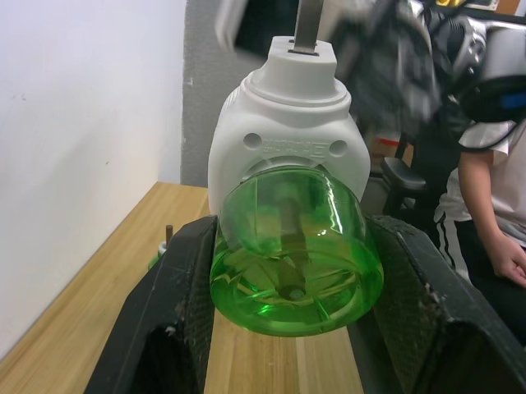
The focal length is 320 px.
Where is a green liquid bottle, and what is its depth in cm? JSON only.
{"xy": [297, 272], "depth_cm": 7.3}
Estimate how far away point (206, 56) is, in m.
0.62
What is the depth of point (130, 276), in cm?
35.6
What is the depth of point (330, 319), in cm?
7.9
